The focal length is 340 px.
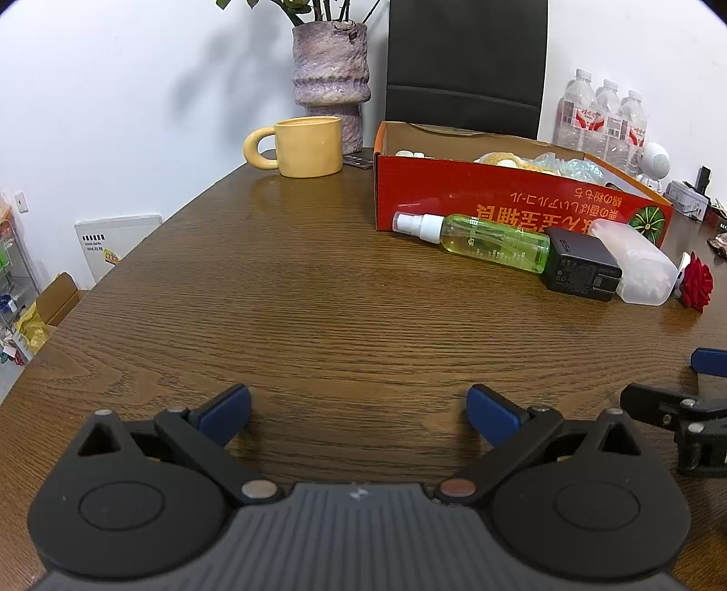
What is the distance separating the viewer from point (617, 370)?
164 mm

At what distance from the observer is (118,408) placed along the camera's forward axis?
14.4 centimetres

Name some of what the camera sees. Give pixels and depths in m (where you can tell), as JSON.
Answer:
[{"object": "red rose", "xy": [698, 282]}, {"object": "red cardboard box", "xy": [500, 200], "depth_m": 0.263}, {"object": "purple vase", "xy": [329, 77], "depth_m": 0.437}, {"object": "black charger", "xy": [581, 270], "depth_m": 0.212}, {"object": "yellow mug", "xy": [309, 145], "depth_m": 0.405}, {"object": "green spray bottle", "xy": [486, 240], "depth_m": 0.242}]

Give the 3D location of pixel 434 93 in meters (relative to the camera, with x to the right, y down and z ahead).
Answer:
(0.115, -0.332, 0.445)

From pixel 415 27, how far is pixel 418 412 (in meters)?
0.53

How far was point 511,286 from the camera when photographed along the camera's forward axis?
0.23m

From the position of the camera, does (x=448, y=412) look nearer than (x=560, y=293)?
Yes

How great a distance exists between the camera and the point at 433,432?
142mm

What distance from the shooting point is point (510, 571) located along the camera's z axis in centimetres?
3.6

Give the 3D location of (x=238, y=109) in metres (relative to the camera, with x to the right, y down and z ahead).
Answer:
(-0.255, -0.411, 0.591)

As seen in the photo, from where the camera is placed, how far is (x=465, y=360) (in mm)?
177

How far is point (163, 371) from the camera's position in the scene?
16.7 cm

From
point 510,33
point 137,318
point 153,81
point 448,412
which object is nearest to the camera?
point 448,412

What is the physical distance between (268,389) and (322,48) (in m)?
0.50

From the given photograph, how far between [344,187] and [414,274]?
0.684 ft

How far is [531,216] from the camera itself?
0.27 m

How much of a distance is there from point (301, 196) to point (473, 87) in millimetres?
327

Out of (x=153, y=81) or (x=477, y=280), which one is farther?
(x=153, y=81)
